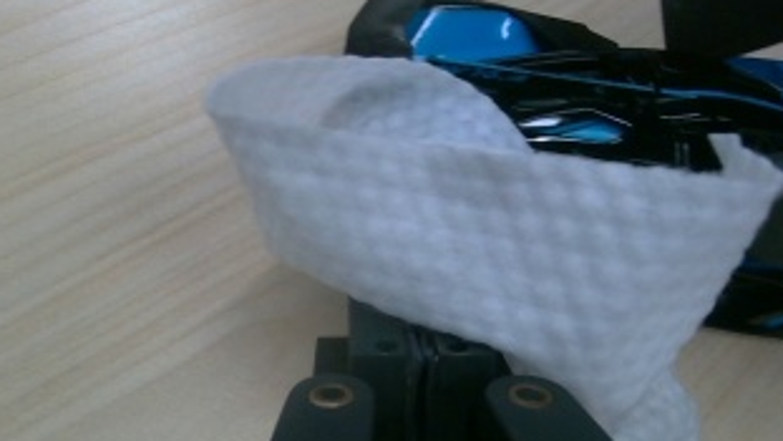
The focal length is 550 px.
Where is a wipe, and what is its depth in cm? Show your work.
Position in the image: (560, 255)
Endpoints: (238, 167), (707, 314)
Span in pixels = √((707 − 238)² + (314 − 167)²) = 491 px
True span ≈ 6.7 cm
Distance from the camera = focal length × true span / span in pixels = 550 × 6.7 / 491 = 7.5 cm
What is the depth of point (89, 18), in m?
0.15
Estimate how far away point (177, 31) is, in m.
0.15
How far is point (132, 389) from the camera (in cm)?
10.7
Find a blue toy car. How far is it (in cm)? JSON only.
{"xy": [600, 102], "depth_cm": 10.9}
